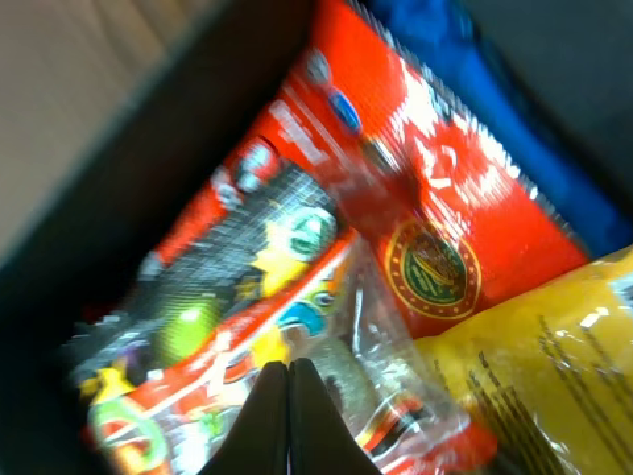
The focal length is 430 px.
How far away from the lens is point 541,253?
10.7cm

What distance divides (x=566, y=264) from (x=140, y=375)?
0.113m

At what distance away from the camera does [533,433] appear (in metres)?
0.092

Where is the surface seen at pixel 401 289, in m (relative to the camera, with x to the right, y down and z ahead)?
(0.021, 0.013, 0.109)

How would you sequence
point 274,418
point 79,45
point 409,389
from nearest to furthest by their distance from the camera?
point 274,418 < point 409,389 < point 79,45

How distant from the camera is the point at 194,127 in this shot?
4.59 inches

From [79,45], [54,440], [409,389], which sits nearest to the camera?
[409,389]

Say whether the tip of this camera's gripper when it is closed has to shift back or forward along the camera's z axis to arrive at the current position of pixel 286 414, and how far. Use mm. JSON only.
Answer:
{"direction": "back", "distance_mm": 24}

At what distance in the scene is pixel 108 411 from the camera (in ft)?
0.392

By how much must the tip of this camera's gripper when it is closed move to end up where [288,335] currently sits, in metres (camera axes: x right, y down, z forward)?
(0.001, -0.010, 0.010)

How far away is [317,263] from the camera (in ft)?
0.352

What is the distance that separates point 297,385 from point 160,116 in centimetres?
7.0

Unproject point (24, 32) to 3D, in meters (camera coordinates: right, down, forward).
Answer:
(-0.138, -0.097, 0.190)

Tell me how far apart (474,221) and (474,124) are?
2.4 centimetres

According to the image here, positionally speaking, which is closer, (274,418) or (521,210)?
(274,418)

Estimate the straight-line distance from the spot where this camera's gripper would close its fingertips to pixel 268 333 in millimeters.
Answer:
16

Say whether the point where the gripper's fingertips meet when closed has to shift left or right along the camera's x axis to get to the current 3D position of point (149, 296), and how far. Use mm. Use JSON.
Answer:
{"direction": "left", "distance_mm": 39}

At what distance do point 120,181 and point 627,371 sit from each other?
0.121m

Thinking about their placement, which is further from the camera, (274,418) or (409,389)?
(409,389)

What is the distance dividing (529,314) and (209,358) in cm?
7.7

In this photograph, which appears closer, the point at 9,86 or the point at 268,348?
the point at 268,348

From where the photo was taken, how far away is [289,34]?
11.9 cm

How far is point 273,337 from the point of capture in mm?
106

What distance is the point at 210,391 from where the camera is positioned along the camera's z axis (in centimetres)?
11.0

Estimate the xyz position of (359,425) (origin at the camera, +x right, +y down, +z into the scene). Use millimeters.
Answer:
(10, 43, 99)

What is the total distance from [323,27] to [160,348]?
103 millimetres

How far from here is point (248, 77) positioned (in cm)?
11.8
